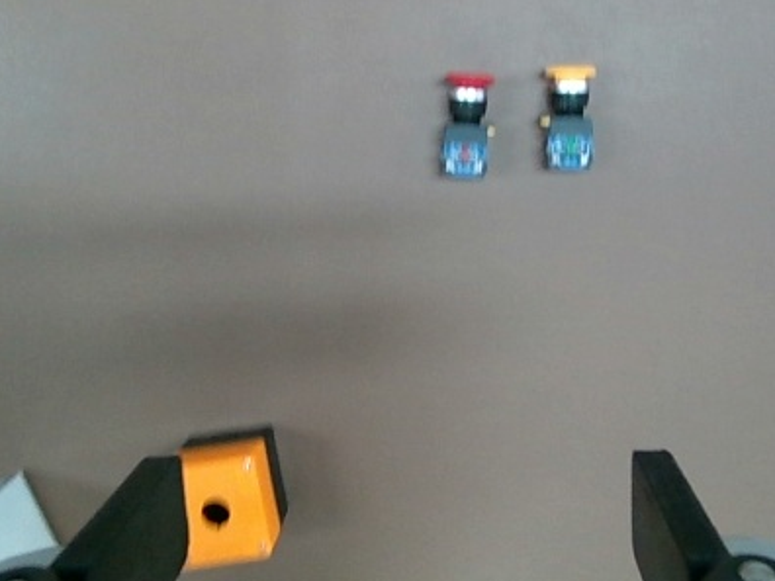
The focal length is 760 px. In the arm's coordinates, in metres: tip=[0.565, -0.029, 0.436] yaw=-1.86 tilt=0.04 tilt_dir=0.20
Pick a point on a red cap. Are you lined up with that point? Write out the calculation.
Red cap: pixel (460, 79)
Where the gripper would land: (449, 220)
Offset right in the picture: about 0.011 m
Offset up in the picture: about 0.109 m
Picture right, in the arm's axes = (cos(yaw), sin(yaw)) = (cos(-1.86), sin(-1.86)) = (-0.285, -0.958)
Picture up, in the arm's axes = (-sin(yaw), cos(yaw)) = (0.958, -0.285)
Move = offset right * picture right + offset up * picture up = 0.011 * (-0.285, -0.958) + 0.109 * (0.958, -0.285) = (0.101, -0.042) m
New position = tip + move = (0.565, -0.029) + (0.101, -0.042) = (0.666, -0.071) m
Distance to move = sqrt(0.101^2 + (-0.042)^2) = 0.109 m
Lined up (within 0.02 m)? 0.109 >= 0.02, so no
